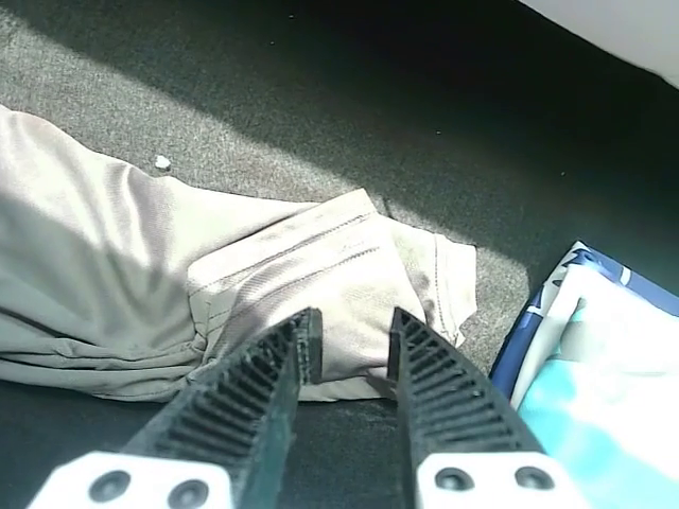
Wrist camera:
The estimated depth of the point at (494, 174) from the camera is 331 millimeters.
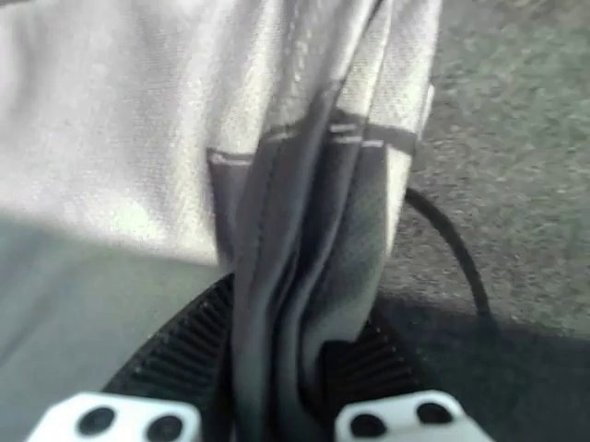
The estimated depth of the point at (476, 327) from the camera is 141 millimeters.
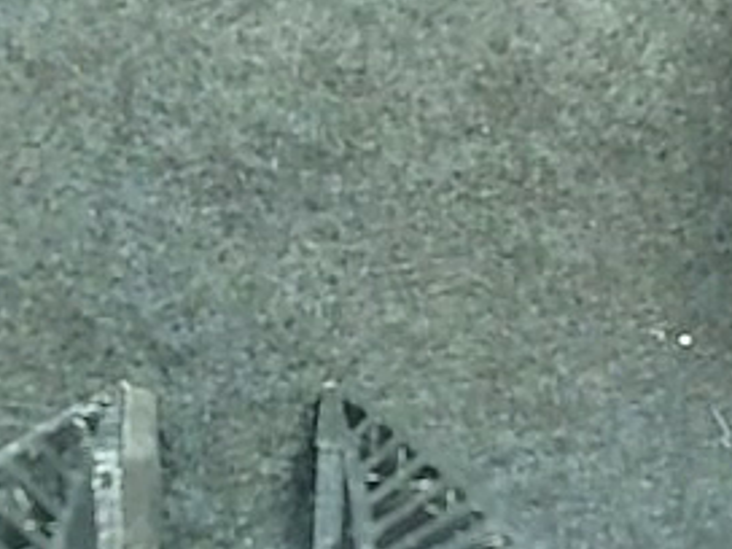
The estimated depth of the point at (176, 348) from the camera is 127 millimeters.
